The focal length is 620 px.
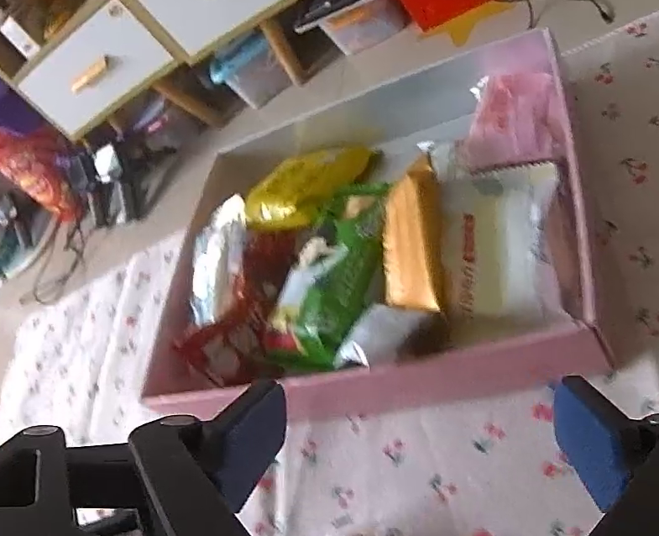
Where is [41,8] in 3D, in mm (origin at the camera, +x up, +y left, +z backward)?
(554, 657, -1202)

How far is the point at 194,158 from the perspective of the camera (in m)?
1.355

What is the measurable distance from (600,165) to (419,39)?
859 millimetres

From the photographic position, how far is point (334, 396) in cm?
28.5

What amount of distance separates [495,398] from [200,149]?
1.201 metres

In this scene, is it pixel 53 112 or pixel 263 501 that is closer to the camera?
pixel 263 501

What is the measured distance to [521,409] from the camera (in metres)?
0.256

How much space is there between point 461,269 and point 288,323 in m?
0.088

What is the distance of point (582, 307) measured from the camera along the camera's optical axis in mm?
238

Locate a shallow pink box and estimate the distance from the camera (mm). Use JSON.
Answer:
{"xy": [445, 375], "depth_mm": 252}

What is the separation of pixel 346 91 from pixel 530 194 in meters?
0.910

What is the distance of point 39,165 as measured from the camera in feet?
4.829

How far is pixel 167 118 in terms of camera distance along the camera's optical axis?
1.344 meters

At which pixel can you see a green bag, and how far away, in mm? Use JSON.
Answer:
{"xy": [336, 282], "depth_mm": 298}

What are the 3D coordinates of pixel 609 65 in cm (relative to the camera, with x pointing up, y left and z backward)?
(12.0, -16.4, -33.0)

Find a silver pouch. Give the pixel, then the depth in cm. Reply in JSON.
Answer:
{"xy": [382, 333], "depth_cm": 24.6}

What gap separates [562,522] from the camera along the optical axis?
0.717 feet

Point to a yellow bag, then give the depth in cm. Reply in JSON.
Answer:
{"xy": [306, 186], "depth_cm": 36.5}

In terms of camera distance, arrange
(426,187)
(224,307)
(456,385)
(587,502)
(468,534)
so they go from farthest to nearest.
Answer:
(224,307), (426,187), (456,385), (468,534), (587,502)

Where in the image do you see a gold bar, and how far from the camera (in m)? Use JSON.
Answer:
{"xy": [415, 249], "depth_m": 0.271}

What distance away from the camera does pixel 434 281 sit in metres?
0.256

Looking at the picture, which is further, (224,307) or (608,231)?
(224,307)
